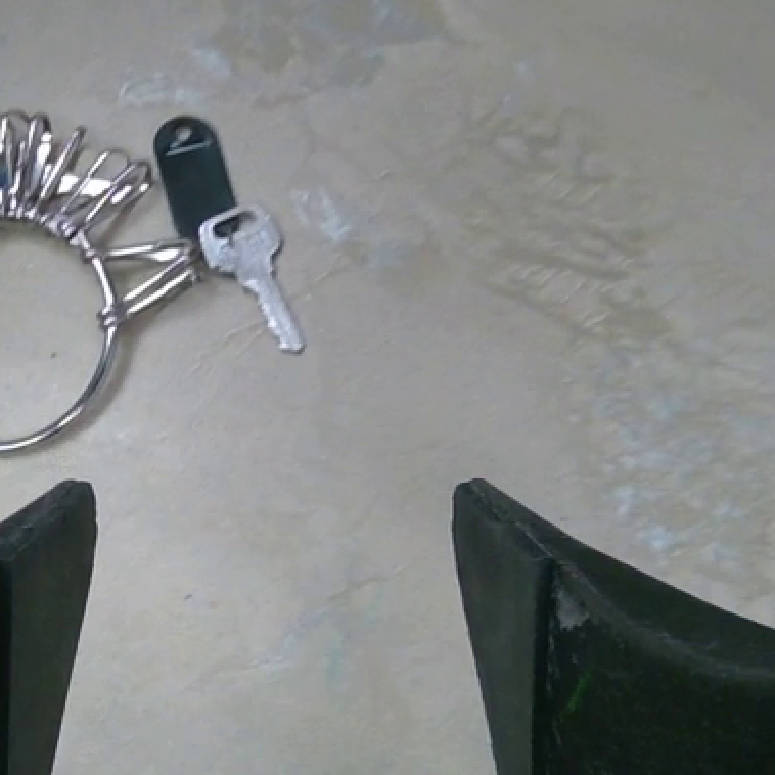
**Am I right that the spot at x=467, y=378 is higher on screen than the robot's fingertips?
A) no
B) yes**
B

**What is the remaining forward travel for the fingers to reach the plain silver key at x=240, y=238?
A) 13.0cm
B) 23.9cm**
A

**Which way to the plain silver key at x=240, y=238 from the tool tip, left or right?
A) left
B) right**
A

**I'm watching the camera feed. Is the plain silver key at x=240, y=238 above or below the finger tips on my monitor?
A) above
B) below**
A

